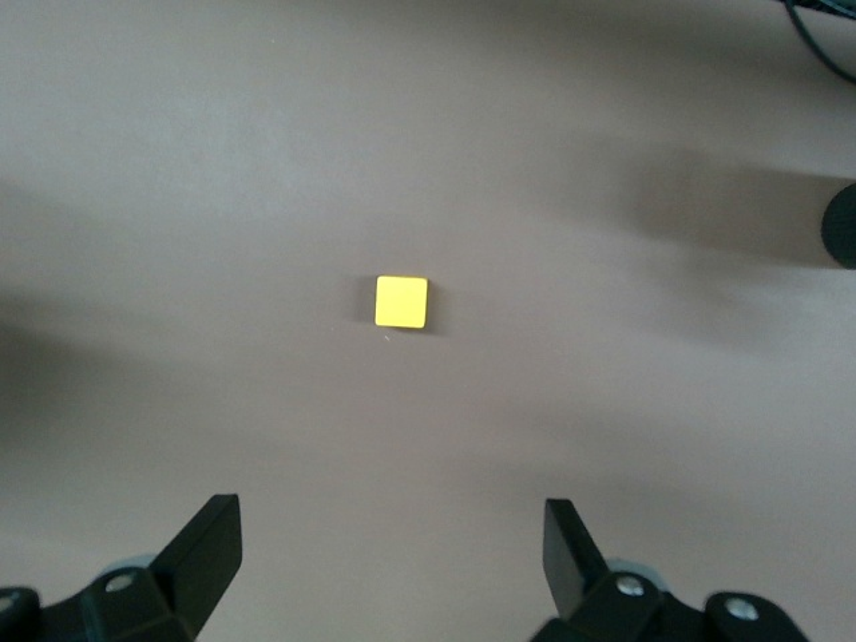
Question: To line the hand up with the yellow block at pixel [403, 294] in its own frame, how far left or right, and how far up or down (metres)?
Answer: The sideways and vertical offset from the gripper's axis to the yellow block at pixel [403, 294] is 0.013 metres to the left and 0.047 metres up.

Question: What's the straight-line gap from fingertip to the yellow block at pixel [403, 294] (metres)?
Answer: The fingertips are 0.353 metres from the yellow block at pixel [403, 294].

